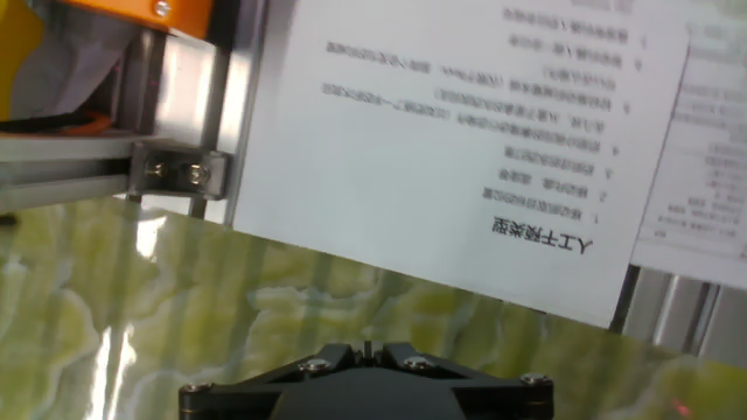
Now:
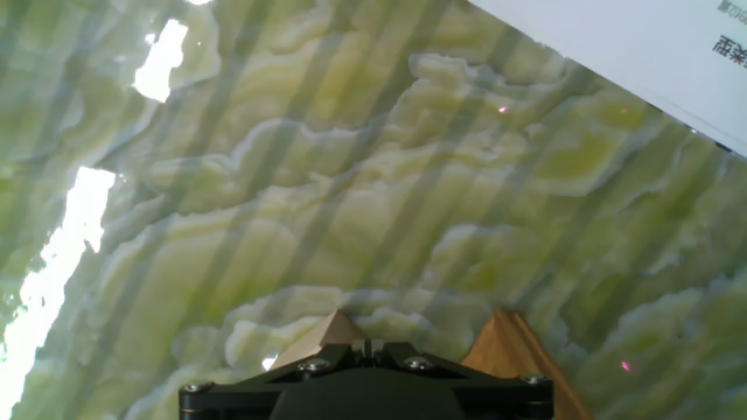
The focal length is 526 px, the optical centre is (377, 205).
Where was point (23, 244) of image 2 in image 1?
out of view
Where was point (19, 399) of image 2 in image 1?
out of view
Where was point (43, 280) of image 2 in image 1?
out of view
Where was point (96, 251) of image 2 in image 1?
out of view
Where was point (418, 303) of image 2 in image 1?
out of view
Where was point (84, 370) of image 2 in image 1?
out of view
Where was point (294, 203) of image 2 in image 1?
hidden
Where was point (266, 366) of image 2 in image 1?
out of view
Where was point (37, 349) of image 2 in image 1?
out of view
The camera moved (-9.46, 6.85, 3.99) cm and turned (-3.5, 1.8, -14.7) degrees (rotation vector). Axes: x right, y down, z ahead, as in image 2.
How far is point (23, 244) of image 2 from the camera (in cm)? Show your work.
Match in image 1: out of view, so can't triangulate
Depth ≈ 31.4 cm
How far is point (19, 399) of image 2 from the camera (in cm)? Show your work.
Match in image 1: out of view, so can't triangulate
Depth ≈ 33.6 cm
